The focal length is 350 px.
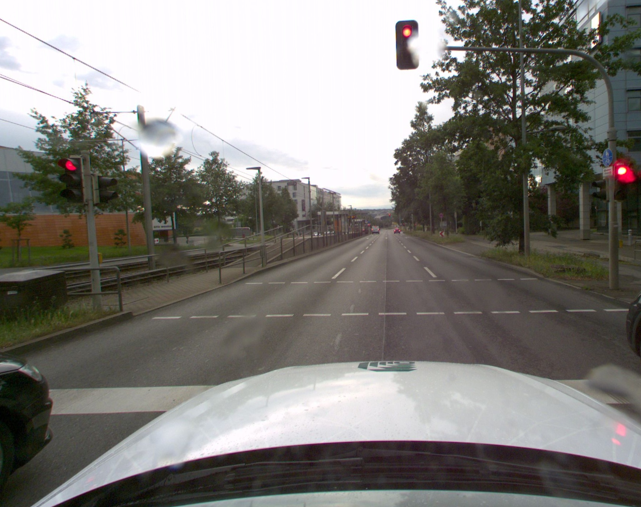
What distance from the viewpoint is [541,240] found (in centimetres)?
3170

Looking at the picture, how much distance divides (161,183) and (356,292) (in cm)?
4102

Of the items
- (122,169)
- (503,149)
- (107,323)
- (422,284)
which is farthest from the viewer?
(122,169)

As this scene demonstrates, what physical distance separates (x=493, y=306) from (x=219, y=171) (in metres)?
54.0

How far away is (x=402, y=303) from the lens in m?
7.13

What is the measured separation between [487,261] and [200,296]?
1214 cm

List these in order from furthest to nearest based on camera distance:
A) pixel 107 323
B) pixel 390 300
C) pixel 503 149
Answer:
pixel 503 149 → pixel 390 300 → pixel 107 323

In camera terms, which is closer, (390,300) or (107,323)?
(107,323)

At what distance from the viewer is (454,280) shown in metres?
9.79

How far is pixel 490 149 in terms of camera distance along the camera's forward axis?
13925 mm

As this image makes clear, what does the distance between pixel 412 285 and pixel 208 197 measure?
48.1m

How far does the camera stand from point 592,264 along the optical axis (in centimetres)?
1125

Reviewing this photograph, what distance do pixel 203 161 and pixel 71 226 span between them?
17.8 m

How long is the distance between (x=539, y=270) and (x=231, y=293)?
935cm

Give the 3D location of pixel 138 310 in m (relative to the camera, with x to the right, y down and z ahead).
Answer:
(-3.57, 1.11, 7.94)

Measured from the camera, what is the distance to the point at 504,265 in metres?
13.0

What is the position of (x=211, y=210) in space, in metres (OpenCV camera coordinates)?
(-16.17, -6.71, 57.12)

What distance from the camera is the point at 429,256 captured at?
19.1 meters

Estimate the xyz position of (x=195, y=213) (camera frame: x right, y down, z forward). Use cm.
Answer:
(-1796, -601, 5571)

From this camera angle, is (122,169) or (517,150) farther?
(122,169)

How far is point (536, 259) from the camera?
1203cm

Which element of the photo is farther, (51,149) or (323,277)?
(51,149)

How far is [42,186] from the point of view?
30.9 meters
